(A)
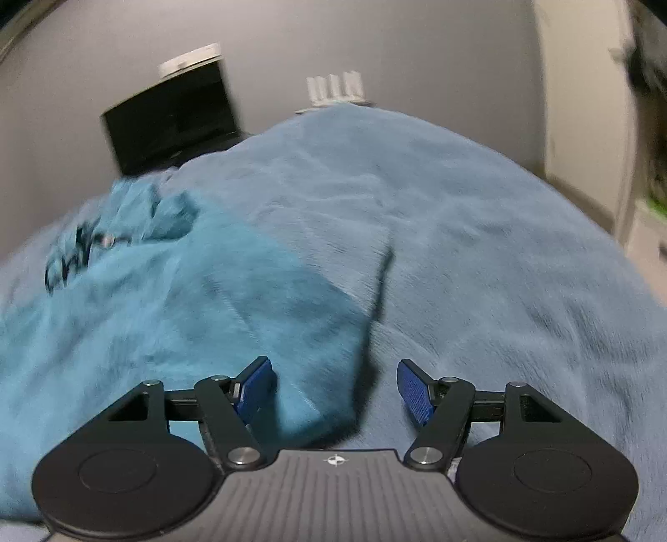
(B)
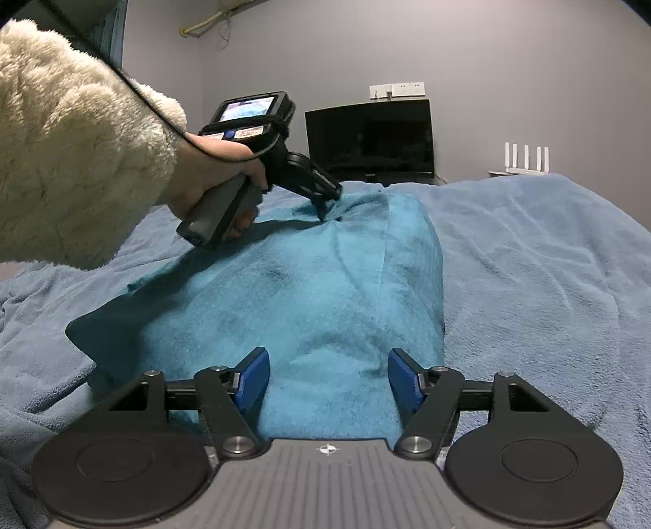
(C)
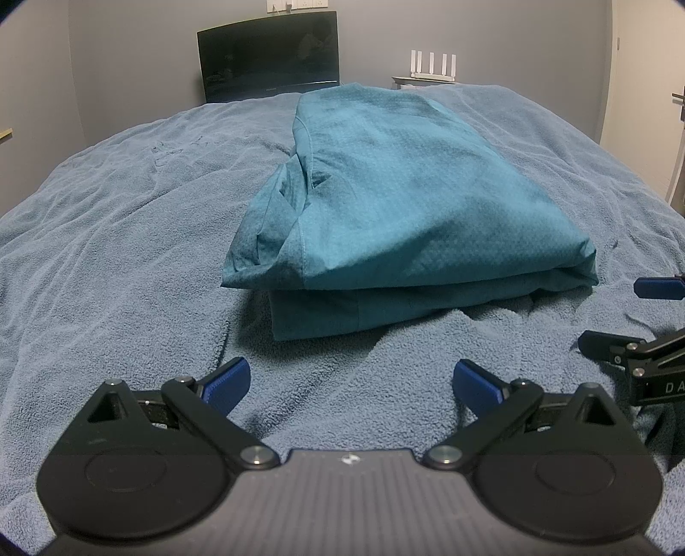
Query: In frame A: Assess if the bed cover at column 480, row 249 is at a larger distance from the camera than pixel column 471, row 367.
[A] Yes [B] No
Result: [A]
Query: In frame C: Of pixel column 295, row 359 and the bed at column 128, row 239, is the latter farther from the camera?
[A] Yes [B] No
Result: [A]
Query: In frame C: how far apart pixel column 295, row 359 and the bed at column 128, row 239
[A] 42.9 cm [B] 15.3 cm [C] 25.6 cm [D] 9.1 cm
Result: [C]
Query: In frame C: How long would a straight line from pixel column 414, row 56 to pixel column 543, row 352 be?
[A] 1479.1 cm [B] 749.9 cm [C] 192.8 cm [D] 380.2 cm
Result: [C]
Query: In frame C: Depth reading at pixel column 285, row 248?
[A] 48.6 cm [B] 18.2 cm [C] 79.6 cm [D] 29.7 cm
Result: [B]
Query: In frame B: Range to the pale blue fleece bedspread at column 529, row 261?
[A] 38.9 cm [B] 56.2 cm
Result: [A]
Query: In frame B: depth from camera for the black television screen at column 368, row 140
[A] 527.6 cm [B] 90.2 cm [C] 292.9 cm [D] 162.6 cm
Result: [D]
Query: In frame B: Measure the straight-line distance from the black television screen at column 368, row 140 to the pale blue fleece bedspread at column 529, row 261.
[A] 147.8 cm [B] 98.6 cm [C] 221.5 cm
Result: [A]
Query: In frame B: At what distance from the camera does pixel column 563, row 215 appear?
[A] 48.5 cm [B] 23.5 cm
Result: [A]
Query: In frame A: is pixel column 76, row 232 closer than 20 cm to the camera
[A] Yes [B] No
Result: [B]
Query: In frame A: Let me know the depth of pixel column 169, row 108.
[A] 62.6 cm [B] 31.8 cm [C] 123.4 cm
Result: [C]
